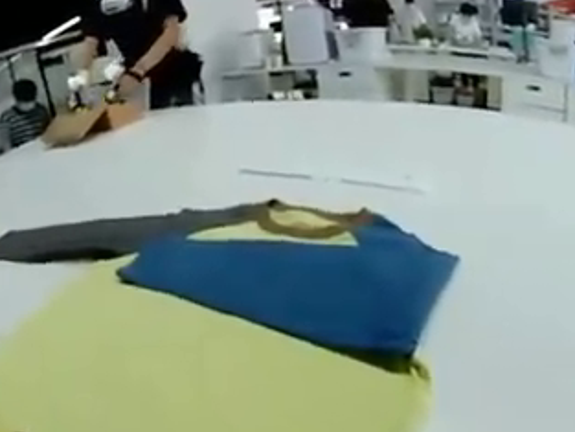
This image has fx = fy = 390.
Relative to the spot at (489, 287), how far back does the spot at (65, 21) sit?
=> The extra depth of the spot at (65, 21) over the spot at (489, 287) is 4151 mm.
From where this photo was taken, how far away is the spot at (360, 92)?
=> In this image, the depth of the spot at (360, 92) is roughly 2365 mm.
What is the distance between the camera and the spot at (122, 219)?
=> The image puts the spot at (122, 219) at a depth of 495 mm.
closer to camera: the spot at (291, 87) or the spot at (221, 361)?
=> In this photo, of the spot at (291, 87) and the spot at (221, 361), the one closer to the camera is the spot at (221, 361).
